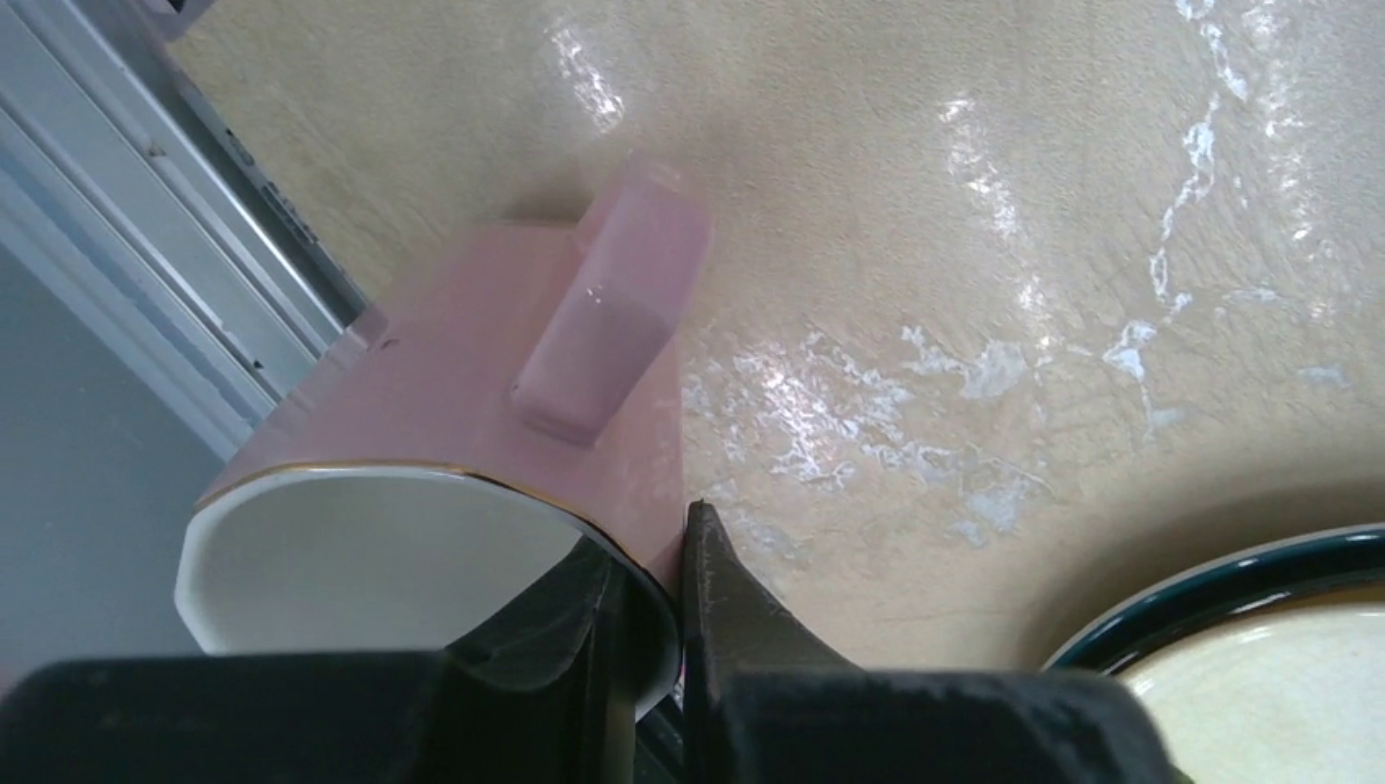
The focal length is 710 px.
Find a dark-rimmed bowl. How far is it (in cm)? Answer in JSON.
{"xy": [1242, 577], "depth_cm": 18.7}
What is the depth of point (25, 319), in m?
0.251
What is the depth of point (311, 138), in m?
0.199
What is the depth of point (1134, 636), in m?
0.200
